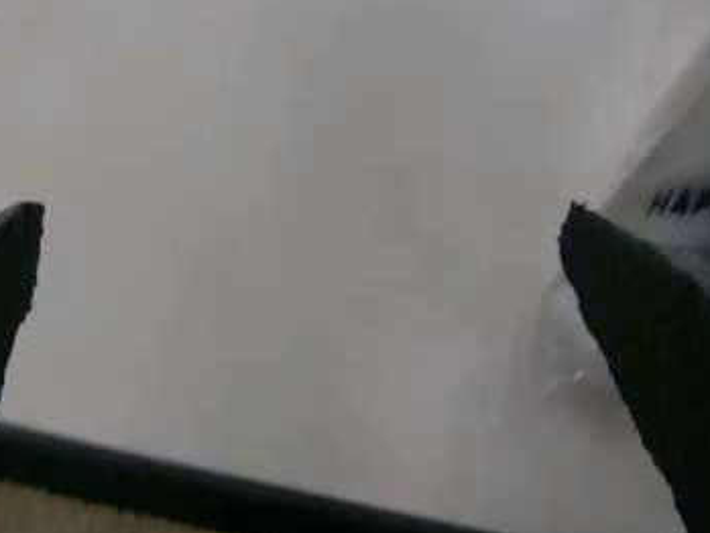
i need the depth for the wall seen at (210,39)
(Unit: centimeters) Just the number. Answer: 40.8
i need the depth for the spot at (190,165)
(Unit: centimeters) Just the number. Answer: 44.1
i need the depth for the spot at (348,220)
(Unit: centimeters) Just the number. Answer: 45.8
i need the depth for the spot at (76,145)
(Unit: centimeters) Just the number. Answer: 43.4
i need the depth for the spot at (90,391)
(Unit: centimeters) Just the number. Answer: 51.9
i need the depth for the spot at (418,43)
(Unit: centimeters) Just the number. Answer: 41.2
